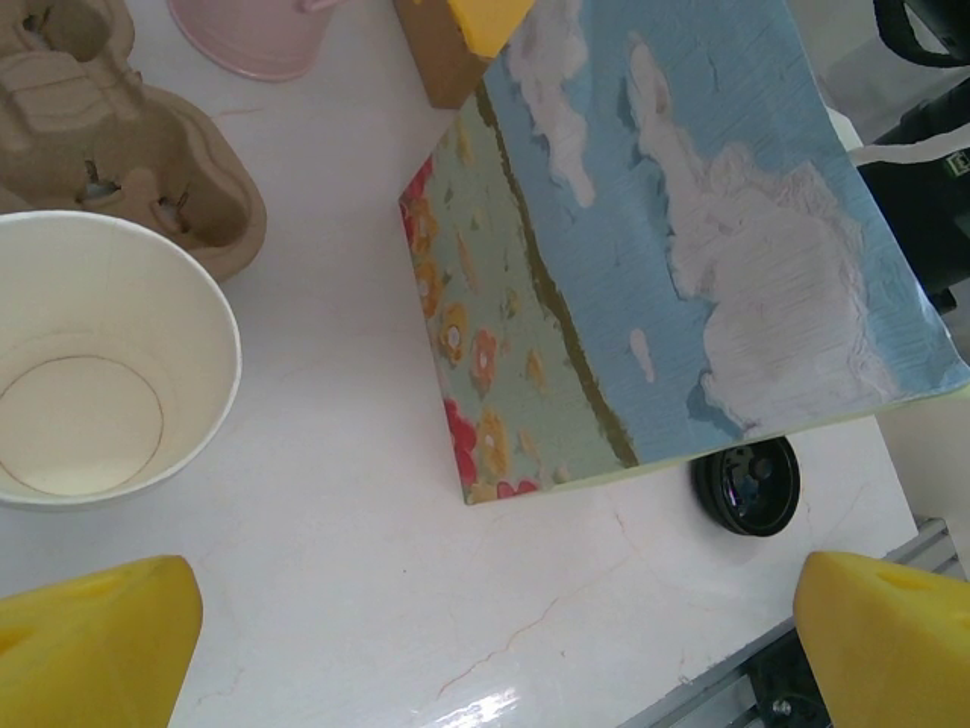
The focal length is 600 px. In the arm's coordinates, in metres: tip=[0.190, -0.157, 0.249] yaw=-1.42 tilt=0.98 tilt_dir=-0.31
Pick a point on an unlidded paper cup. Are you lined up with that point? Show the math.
Unlidded paper cup: pixel (91, 379)
Where the gripper would land, going straight down: (220, 601)
Offset right in the image ≈ -0.070 m
Offset up in the image ≈ 0.090 m
Image right, in the arm's axes = (cos(yaw), sin(yaw)) = (cos(-1.42), sin(-1.42)) = (0.150, -0.989)
Image up, in the arm's axes = (-sin(yaw), cos(yaw)) = (0.989, 0.150)
Move = offset right × image right + offset up × image up = -0.070 × (0.150, -0.989) + 0.090 × (0.989, 0.150) = (0.079, 0.083) m
Goal = tip + move = (0.190, -0.157) + (0.079, 0.083) = (0.269, -0.074) m
Length of the move = √(0.079² + 0.083²) = 0.115 m
Lined up (within 0.02 m)? 0.115 ≥ 0.02, so no
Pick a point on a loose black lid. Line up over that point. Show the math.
Loose black lid: pixel (746, 486)
Where the gripper would land, going straight down: (220, 601)
Offset right in the image ≈ 0.381 m
Offset up in the image ≈ 0.087 m
Image right, in the arm's axes = (cos(yaw), sin(yaw)) = (cos(-1.42), sin(-1.42)) = (0.150, -0.989)
Image up, in the arm's axes = (-sin(yaw), cos(yaw)) = (0.989, 0.150)
Move = offset right × image right + offset up × image up = 0.381 × (0.150, -0.989) + 0.087 × (0.989, 0.150) = (0.143, -0.364) m
Goal = tip + move = (0.190, -0.157) + (0.143, -0.364) = (0.333, -0.521) m
Length of the move = √(0.143² + (-0.364)²) = 0.391 m
Lined up already (within 0.02 m)? 0.391 ≥ 0.02, so no
